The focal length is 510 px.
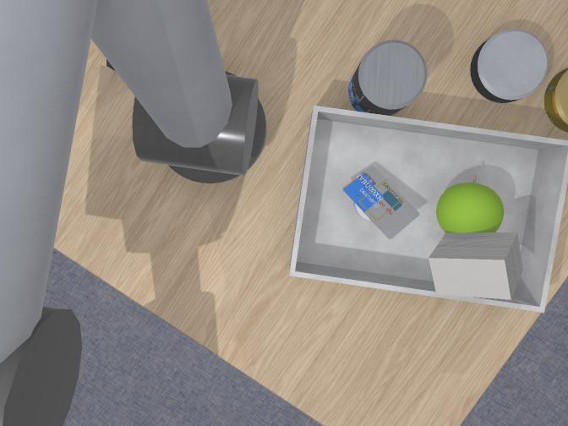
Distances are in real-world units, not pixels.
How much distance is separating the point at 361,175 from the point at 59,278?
3.520 ft

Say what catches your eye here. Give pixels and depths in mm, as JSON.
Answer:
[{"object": "can", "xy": [388, 79], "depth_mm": 552}, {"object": "block", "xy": [477, 264], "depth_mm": 543}, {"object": "card", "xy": [381, 202], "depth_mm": 634}]

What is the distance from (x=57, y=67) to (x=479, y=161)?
1.865 ft

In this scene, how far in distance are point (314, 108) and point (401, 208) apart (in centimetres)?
16.5

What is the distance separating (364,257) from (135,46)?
44.5 centimetres

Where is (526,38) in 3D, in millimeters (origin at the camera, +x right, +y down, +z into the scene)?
(291, -210, 619)

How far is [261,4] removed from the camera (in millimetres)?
656

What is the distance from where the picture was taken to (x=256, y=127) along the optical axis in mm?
632

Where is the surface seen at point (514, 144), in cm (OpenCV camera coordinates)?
(28.5, -8.5, 63.7)

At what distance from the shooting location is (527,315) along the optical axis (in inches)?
26.63

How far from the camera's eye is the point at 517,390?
4.614ft

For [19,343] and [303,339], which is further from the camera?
[303,339]

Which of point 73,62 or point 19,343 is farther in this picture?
point 19,343

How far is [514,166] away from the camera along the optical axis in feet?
2.169

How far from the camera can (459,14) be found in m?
0.653

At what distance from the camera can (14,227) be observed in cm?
24.1

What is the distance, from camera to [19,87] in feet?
0.659
